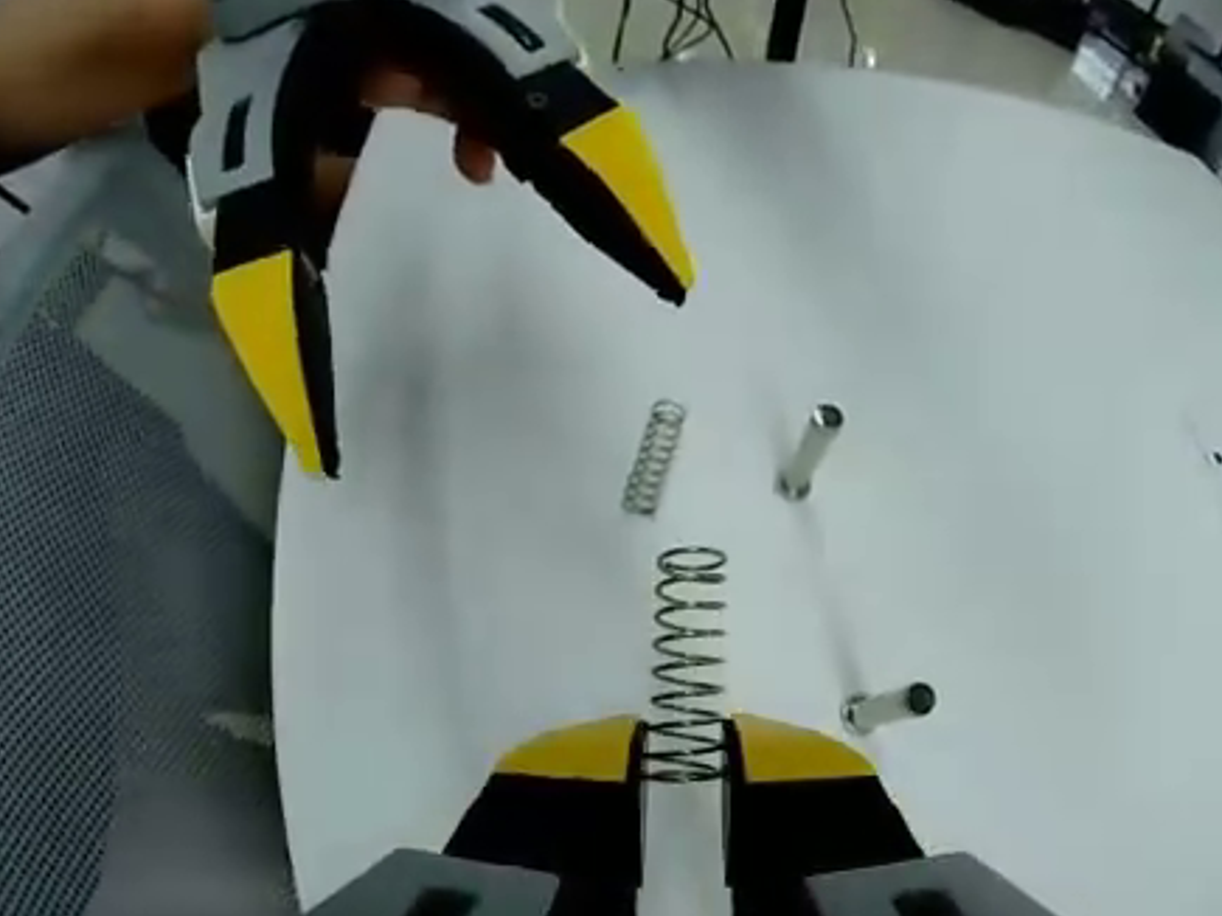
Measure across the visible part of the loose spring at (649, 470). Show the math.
Real size ≈ 5.5 cm
Opposite edges: (636, 512), (673, 400)
Apparent size = √((673 - 636)² + (512 - 400)²) = 118 px
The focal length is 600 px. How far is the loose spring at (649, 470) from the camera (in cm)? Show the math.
Distance = focal length × real size / apparent size = 600 × 5.5 / 118 = 28.0 cm
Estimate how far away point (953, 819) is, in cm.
19.3
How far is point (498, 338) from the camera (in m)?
0.298
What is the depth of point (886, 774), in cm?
20.4
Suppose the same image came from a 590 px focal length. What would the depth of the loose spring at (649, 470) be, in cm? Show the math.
Distance = focal length × real size / apparent size = 590 × 5.5 / 118 = 27.5 cm
